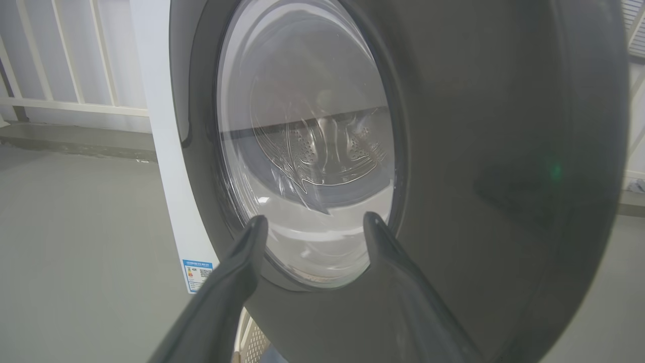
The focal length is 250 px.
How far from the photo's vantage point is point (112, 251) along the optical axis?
0.729 m

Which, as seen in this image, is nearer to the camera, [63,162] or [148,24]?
[148,24]

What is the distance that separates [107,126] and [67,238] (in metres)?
0.960

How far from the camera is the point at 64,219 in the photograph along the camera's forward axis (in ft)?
2.702

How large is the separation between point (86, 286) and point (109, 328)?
0.557 feet

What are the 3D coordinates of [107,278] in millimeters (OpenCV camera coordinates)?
(-572, 220, 644)

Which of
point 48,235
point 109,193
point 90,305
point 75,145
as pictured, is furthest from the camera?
point 75,145

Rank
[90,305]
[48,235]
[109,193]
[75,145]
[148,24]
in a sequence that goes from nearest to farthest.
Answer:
[148,24], [90,305], [48,235], [109,193], [75,145]

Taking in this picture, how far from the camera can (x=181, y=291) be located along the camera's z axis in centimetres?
63.8

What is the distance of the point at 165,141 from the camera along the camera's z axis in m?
0.428

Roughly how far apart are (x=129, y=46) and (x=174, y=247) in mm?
1034

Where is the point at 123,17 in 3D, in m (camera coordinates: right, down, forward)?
(-0.898, -0.809, 1.063)

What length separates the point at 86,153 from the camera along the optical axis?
124.5cm

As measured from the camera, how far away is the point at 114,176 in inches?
43.84

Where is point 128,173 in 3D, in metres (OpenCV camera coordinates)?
(-0.911, -0.106, 1.147)

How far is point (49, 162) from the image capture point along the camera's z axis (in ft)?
3.801

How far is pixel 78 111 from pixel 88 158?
1.163ft

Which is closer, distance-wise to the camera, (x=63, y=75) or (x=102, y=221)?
(x=102, y=221)

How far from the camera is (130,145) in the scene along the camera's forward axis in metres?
1.269

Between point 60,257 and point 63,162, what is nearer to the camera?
point 60,257

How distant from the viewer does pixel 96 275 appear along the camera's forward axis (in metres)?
0.648

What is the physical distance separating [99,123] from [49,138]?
0.792 feet

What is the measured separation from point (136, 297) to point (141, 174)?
0.755m
